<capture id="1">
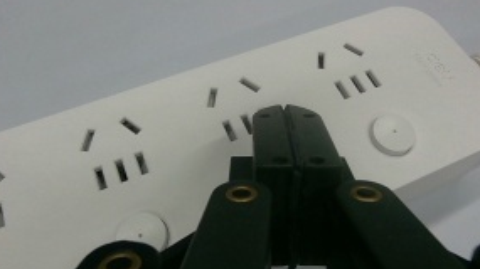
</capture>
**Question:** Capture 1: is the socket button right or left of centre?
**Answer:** right

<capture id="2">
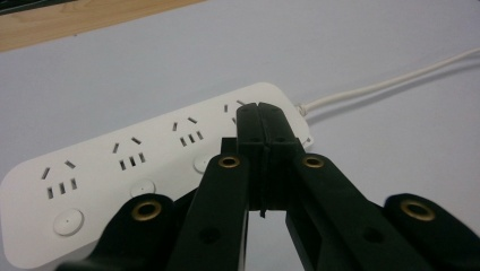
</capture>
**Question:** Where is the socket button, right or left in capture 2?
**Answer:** left

